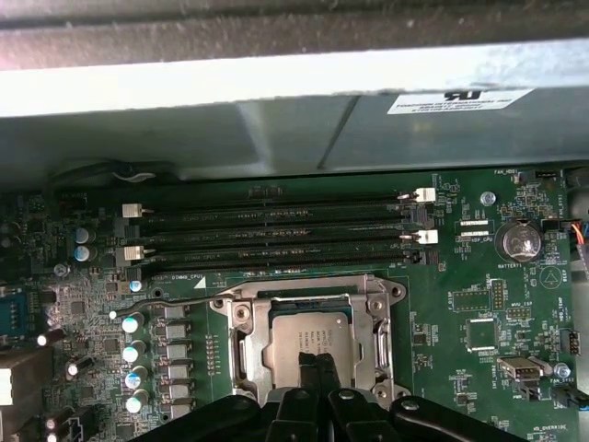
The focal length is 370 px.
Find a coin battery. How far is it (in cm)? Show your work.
Pixel: (515, 241)
Endpoints: (494, 240), (542, 240)
Apparent span = 542 - 494 = 48 px
Real span: about 2.4 cm
Depth = focal length * real span / apparent span = 370 * 2.4 / 48 = 18.5 cm
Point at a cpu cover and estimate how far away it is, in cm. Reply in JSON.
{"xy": [246, 348], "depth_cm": 18.5}
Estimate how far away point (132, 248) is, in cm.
17.0
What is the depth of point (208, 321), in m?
0.191
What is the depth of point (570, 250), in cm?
19.6
